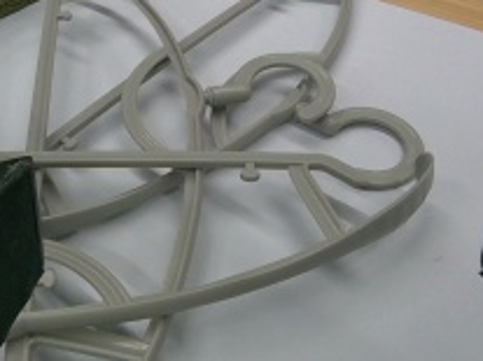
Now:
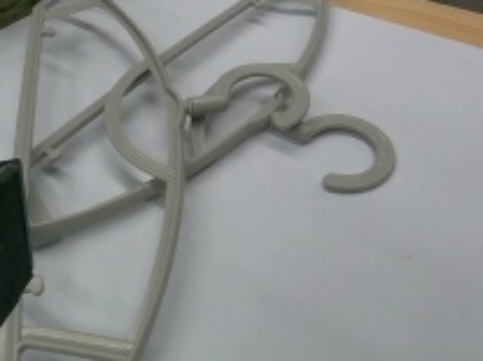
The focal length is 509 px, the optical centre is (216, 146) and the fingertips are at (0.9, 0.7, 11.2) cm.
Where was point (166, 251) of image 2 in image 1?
[184, 247]
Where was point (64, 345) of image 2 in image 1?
[77, 343]
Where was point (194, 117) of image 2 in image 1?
[215, 107]
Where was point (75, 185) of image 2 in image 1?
[91, 175]
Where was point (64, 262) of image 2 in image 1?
[79, 255]
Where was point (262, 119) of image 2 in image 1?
[285, 111]
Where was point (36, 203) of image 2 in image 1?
[49, 196]
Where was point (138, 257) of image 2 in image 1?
[155, 253]
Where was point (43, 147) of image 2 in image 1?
[58, 136]
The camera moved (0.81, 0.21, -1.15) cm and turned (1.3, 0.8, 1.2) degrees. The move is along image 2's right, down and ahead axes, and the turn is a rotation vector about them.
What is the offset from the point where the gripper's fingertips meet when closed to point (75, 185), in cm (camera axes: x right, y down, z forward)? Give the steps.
In image 1: (91, 175)
Lens distortion: small
Without the rotation = (91, 175) rotated by (-1.3, -0.8, -1.2) degrees = (84, 189)
Disparity in x = 84 - 75 = 9 px, too small to triangulate
Estimated depth: about 31.4 cm
Right of the camera = (x - centre x) * depth / focal length = (75 - 216) * 31.4 / 509 = -8.7 cm
Down from the camera = (y - centre y) * depth / focal length = (185 - 146) * 31.4 / 509 = 2.4 cm
Offset = (right, down, depth) - fingertips = (-8.7, 2.4, 31.4) - (0.9, 0.7, 11.2) = (-9.6, 1.7, 20.2) cm
Would the fingertips close on that exact spot? no
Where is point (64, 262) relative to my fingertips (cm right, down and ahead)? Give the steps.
In image 1: (79, 255)
Lens distortion: small
Without the rotation = (79, 255) rotated by (-1.3, -0.8, -1.2) degrees = (73, 271)
Disparity in x = 73 - 64 = 9 px, too small to triangulate
Estimated depth: about 27.3 cm
Right of the camera = (x - centre x) * depth / focal length = (64 - 216) * 27.3 / 509 = -8.2 cm
Down from the camera = (y - centre y) * depth / focal length = (262 - 146) * 27.3 / 509 = 6.2 cm
Offset = (right, down, depth) - fingertips = (-8.2, 6.2, 27.3) - (0.9, 0.7, 11.2) = (-9.1, 5.5, 16.1) cm
Would the fingertips close on that exact spot? no
